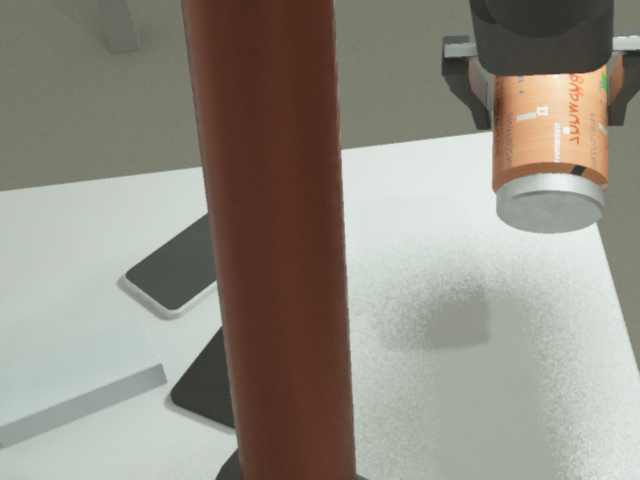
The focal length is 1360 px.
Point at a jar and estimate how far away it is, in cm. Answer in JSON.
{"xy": [550, 151], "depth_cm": 85.8}
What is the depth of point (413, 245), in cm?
111.1
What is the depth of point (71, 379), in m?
1.018
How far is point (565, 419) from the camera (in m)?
0.970
